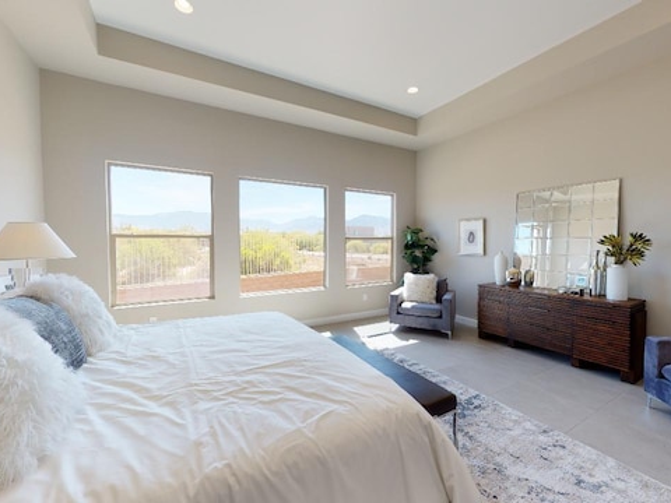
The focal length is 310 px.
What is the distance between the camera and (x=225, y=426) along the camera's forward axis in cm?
105

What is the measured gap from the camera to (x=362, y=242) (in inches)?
206

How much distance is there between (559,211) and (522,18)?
2.19 metres

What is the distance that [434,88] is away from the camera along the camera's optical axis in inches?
153

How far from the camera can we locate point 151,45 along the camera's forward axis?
301 cm

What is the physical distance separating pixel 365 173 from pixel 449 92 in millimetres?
1658

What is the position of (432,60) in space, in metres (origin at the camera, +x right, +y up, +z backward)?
(1.03, 2.03, -3.29)

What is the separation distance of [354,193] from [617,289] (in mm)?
3491

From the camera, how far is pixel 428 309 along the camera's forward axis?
4.18 metres

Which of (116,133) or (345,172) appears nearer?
(116,133)

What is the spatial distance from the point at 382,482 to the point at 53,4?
3599mm

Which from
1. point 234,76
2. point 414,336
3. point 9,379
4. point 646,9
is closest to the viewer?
point 9,379

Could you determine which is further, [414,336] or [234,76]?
[414,336]

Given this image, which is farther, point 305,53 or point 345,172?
point 345,172

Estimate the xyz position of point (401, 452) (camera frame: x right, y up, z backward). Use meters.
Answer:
(0.24, -0.74, -1.14)

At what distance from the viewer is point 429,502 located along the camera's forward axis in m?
1.15

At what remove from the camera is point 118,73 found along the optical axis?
10.3ft

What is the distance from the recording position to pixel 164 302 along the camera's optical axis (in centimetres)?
374

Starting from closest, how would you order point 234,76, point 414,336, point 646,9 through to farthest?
point 646,9
point 234,76
point 414,336

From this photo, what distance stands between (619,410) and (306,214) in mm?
3967

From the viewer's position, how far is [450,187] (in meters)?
5.06

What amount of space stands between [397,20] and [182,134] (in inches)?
104

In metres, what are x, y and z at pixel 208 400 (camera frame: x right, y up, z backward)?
(-0.50, -0.58, -1.22)
